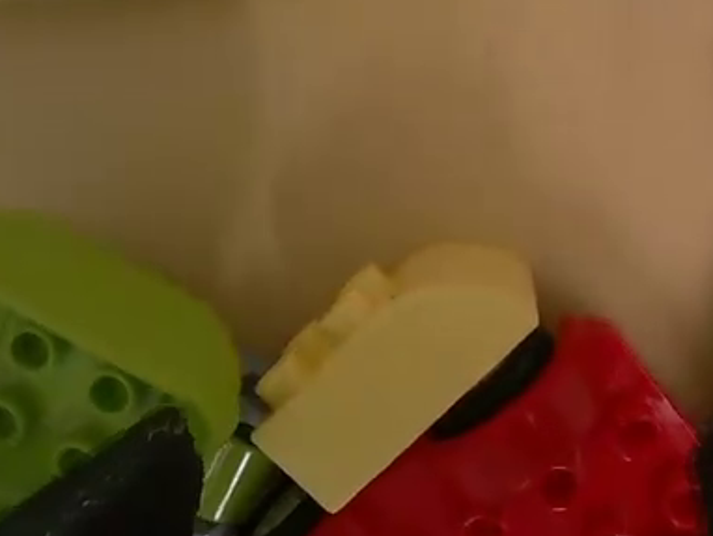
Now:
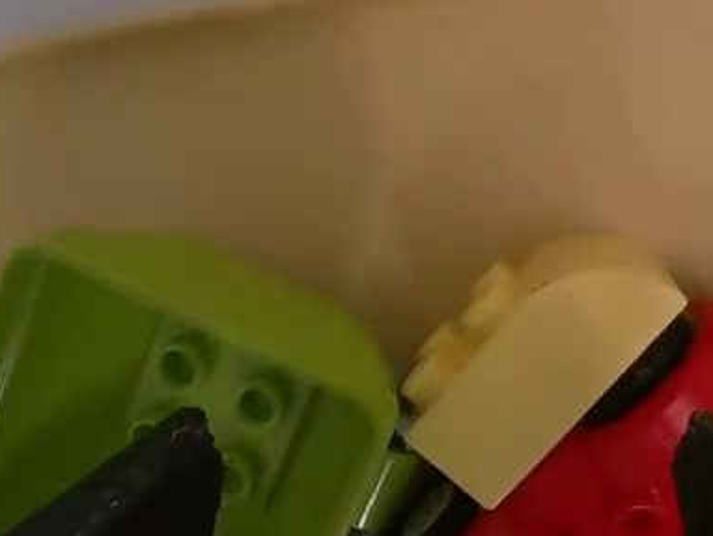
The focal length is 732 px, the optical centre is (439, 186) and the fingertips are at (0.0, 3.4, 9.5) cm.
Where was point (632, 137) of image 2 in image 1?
[513, 146]
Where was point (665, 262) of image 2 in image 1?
[532, 274]
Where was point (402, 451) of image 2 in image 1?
[253, 446]
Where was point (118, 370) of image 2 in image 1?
out of view
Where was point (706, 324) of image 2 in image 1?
[567, 340]
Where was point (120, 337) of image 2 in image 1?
out of view
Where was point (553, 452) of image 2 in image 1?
[399, 460]
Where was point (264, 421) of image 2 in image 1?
[118, 407]
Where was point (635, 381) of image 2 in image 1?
[489, 394]
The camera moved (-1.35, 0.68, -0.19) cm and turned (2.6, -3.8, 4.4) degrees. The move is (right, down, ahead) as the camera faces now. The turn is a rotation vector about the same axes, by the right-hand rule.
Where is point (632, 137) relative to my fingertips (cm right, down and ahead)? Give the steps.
Match in image 1: (513, 146)
Lens distortion: small
Without the rotation = (513, 146) rotated by (-2.6, 3.8, -4.4) degrees = (560, 172)
Parallax in x = 560 − 632 = -72 px
Pixels from centre = 560 − 439 = 121 px
Depth = (focal length × move right − pixels from centre × move ahead) / parallax = (732 × (-1.35) − 121 × (-0.19)) / (-72) = (-988.2 − (-22.99)) / (-72) = -965.21 / (-72) = 13.4 cm
Right of the camera = (x − centre x) × depth / focal length = (632 − 439) × 13.4 / 732 = 3.5 cm
Down from the camera = (y − centre y) × depth / focal length = (137 − 186) × 13.4 / 732 = -0.9 cm
Offset = (right, down, depth) − fingertips = (3.5, -0.9, 13.4) − (0.0, 3.4, 9.5) = (3.5, -4.3, 3.9) cm
Between the fingers? no
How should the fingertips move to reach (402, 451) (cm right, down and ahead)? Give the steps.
Match in image 1: (253, 446)
Lens distortion: small
Without the rotation = (253, 446) rotated by (-2.6, 3.8, -4.4) degrees = (323, 492)
Parallax in x = 323 − 402 = -79 px
Pixels from centre = 323 − 439 = -116 px
Depth = (focal length × move right − pixels from centre × move ahead) / parallax = (732 × (-1.35) − (-116) × (-0.19)) / (-79) = (-988.2 − 22.04) / (-79) = -1010.24 / (-79) = 12.8 cm
Right of the camera = (x − centre x) × depth / focal length = (402 − 439) × 12.8 / 732 = -0.6 cm
Down from the camera = (y − centre y) × depth / focal length = (451 − 186) × 12.8 / 732 = 4.6 cm
Offset = (right, down, depth) − fingertips = (-0.6, 4.6, 12.8) − (0.0, 3.4, 9.5) = (-0.6, 1.2, 3.3) cm
Between the fingers? no
